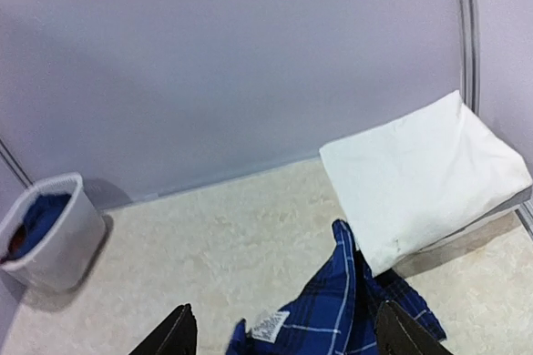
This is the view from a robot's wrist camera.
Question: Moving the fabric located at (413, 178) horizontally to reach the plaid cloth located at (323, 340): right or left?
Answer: Left

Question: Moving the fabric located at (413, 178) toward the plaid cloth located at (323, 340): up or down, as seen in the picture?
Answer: Down

